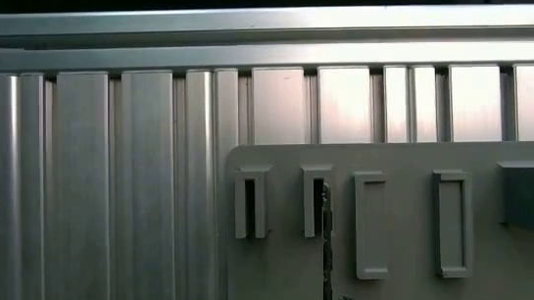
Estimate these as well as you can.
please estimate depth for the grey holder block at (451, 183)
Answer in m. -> The depth is 0.216 m.
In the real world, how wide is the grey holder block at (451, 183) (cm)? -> The grey holder block at (451, 183): about 2.0 cm.
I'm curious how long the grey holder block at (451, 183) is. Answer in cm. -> 5.8 cm.
